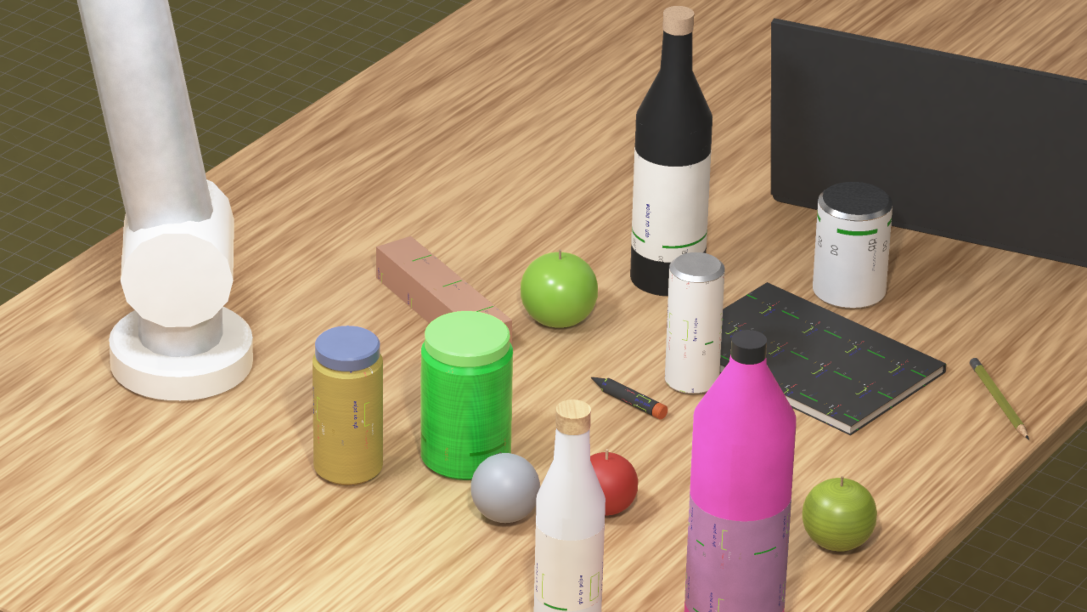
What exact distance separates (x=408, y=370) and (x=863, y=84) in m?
0.561

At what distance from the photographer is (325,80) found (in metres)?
5.744

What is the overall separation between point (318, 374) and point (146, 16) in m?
0.363

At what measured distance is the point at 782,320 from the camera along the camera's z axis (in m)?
3.972

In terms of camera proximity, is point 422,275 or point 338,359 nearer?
point 338,359

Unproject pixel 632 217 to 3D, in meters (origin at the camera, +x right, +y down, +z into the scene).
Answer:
(0.089, -0.089, 4.024)

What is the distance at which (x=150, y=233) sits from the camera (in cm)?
376.6

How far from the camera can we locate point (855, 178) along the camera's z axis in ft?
13.564

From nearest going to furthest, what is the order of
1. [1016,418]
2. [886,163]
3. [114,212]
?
1. [1016,418]
2. [886,163]
3. [114,212]

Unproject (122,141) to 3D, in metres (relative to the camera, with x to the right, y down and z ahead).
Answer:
(-0.392, -0.153, 3.730)

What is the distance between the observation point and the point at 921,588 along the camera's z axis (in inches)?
185.31

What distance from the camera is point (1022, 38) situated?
451.9cm

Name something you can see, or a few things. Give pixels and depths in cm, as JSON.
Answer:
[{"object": "jar", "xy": [347, 405], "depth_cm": 367.6}, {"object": "can", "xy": [694, 322], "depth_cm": 382.6}]

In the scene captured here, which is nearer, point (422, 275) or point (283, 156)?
point (422, 275)

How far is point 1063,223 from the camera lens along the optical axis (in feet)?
13.345

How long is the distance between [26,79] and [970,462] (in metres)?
2.305

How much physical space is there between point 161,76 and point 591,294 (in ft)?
1.680

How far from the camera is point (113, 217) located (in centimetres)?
540.2
